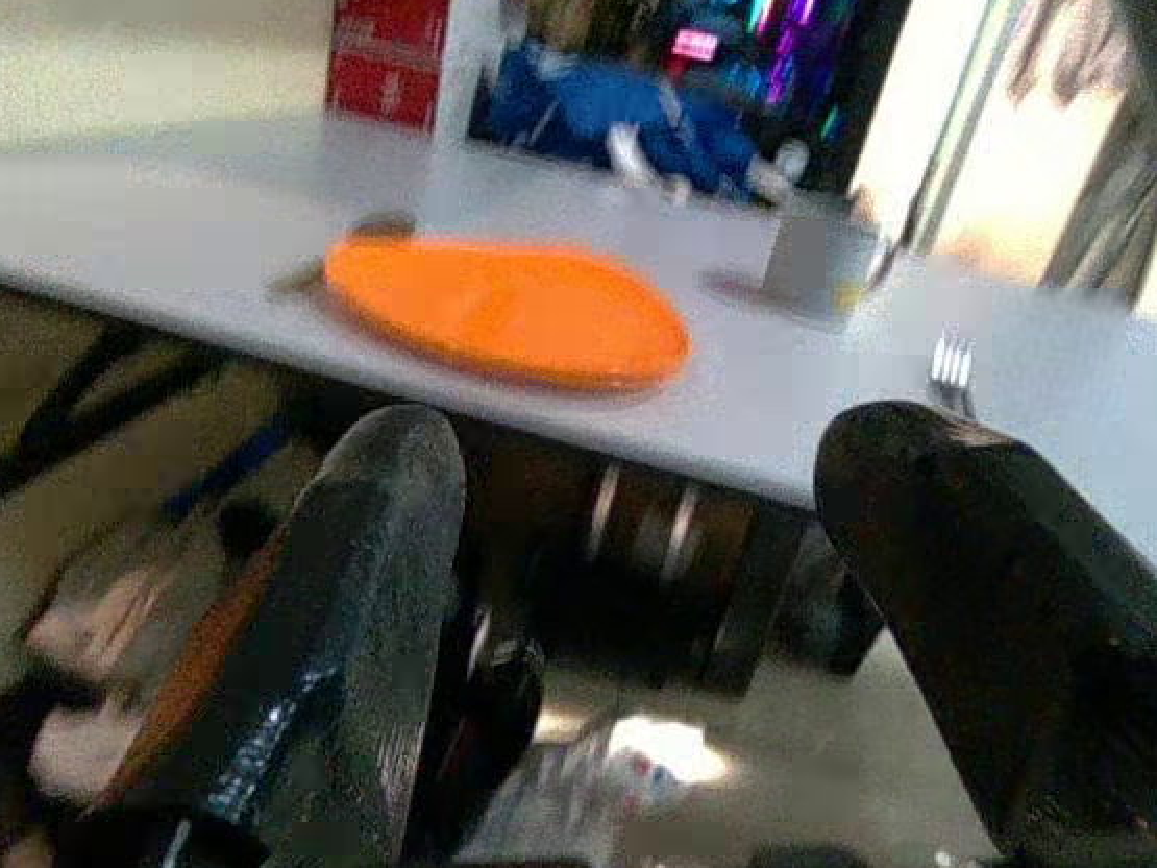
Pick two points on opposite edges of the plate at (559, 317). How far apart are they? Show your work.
Real size ≈ 22.1 cm
Edges: (321, 276), (691, 340)
Size in pixels = √((691 - 321)² + (340 - 276)²) = 375 px
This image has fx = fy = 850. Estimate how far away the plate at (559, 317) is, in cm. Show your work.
Depth = focal length · real size / size in pixels = 850 · 22.1 / 375 = 50.1 cm
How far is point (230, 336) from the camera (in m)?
0.423
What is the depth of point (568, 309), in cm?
53.5
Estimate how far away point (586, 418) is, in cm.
41.9
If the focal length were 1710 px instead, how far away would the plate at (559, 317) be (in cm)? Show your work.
Depth = focal length · real size / size in pixels = 1710 · 22.1 / 375 = 100.8 cm
